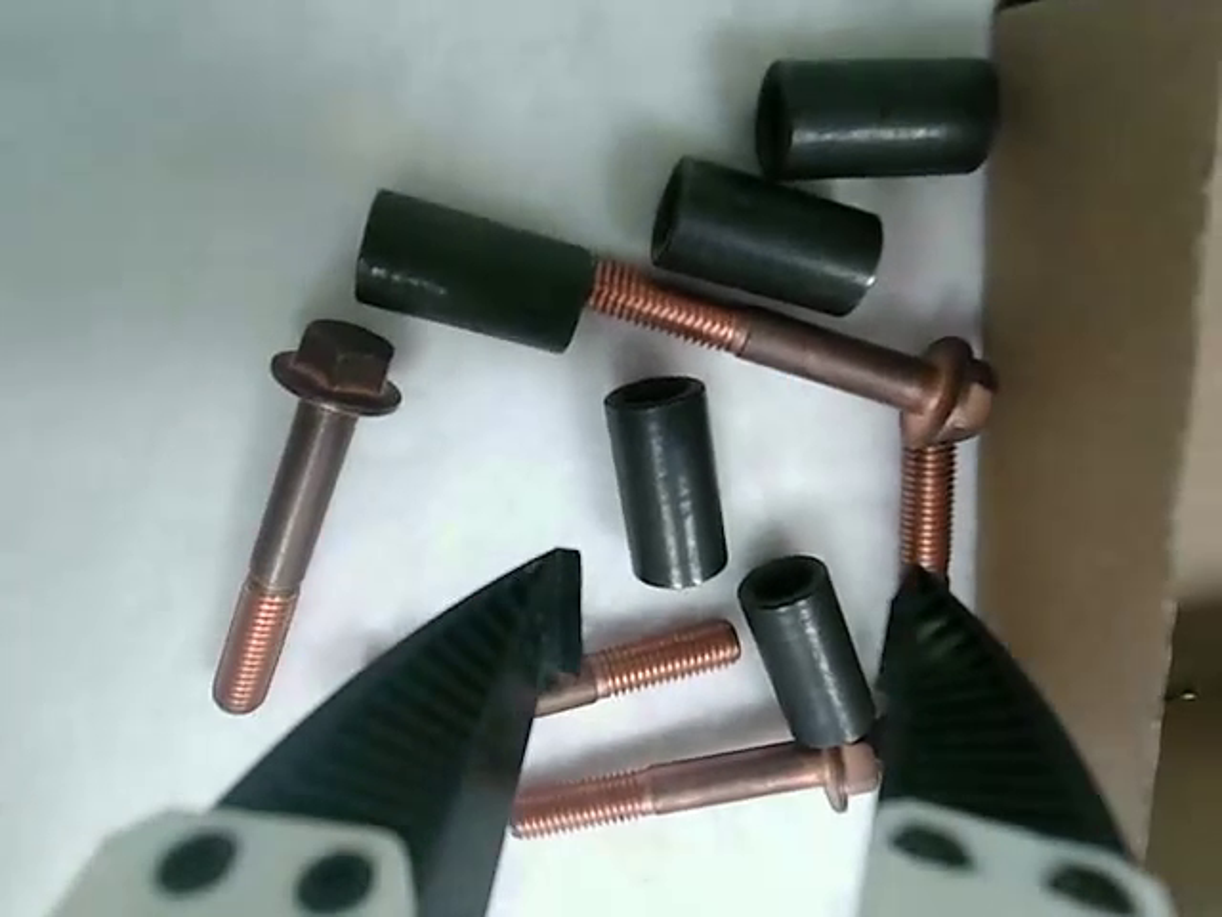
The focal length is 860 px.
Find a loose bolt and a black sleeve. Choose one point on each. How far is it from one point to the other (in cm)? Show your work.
Loose bolt: pixel (308, 505), depth ≈ 14.3 cm
Black sleeve: pixel (812, 652), depth ≈ 16.1 cm
Offset in the image plane ≈ 9.2 cm
Depth offset = 16.1 - 14.3 = 1.8 cm
Total distance = sqrt(offset in the image plane^2 + depth offset^2) = sqrt(9.2^2 + 1.8^2) = 9.4 cm
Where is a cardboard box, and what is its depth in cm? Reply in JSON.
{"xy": [1089, 383], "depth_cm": 13.9}
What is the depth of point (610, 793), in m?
0.175
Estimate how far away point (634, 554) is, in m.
0.153
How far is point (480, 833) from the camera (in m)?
0.093
